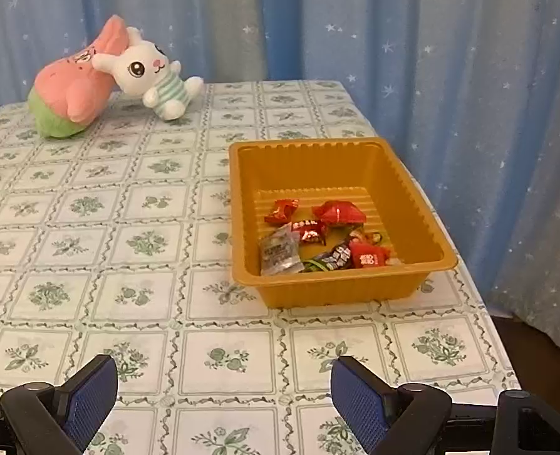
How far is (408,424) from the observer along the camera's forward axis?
0.079 meters

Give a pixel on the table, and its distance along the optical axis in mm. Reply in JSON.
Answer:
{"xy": [76, 257], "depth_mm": 518}

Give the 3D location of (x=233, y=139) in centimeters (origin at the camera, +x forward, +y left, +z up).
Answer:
(74.5, 7.2, 14.2)

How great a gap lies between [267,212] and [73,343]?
0.287 metres

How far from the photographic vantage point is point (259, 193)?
62.3cm

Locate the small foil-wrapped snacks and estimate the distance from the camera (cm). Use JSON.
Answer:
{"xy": [306, 231], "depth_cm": 53.4}

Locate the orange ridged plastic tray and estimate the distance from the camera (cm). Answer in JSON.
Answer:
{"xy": [408, 188], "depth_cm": 52.6}

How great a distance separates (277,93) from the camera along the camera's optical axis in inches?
36.50

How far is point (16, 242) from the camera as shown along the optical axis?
0.538 meters

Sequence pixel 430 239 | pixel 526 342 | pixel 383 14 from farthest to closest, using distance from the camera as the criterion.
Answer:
pixel 526 342 → pixel 383 14 → pixel 430 239

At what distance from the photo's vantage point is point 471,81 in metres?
0.957

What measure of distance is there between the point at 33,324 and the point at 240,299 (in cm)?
21.9

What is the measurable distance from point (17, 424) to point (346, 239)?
456 mm

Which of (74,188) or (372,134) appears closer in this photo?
(74,188)

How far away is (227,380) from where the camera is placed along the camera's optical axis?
1.282 ft

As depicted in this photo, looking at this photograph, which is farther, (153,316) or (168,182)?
(168,182)

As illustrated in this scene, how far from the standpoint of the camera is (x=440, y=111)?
40.59 inches

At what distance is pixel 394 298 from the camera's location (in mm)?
470

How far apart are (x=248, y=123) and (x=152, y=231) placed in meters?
0.322

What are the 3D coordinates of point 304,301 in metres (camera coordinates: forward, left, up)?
(0.449, -0.024, -0.070)
